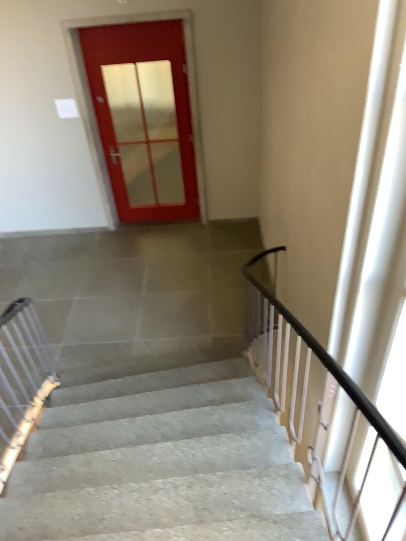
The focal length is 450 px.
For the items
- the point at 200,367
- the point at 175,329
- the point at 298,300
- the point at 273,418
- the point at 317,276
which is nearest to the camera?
the point at 317,276

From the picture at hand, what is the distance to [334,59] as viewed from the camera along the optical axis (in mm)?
2045

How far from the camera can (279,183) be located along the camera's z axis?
13.3ft

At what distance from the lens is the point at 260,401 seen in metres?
3.12

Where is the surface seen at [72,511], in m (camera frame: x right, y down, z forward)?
(-0.65, 1.24, 2.25)

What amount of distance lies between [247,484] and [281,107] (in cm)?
279

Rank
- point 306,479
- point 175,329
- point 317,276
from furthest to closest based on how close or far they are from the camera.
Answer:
point 175,329 → point 317,276 → point 306,479

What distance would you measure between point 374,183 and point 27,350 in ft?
9.08

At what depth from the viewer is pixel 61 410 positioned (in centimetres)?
336

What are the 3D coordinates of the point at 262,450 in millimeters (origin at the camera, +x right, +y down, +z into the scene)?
(337, 1039, 2523)

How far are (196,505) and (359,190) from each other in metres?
1.68

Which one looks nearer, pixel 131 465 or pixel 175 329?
pixel 131 465

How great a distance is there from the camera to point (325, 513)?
2070mm

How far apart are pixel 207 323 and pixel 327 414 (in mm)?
1965

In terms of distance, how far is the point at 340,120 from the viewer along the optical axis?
2016mm

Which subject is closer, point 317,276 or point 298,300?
point 317,276

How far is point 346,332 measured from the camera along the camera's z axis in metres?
2.38

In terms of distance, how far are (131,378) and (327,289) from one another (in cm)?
209

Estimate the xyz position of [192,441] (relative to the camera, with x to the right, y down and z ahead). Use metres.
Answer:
(-0.06, 1.09, 2.76)

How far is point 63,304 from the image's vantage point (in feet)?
16.0

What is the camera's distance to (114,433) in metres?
2.93

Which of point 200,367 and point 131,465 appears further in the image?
point 200,367

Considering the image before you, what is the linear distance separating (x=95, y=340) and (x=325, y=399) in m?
2.51
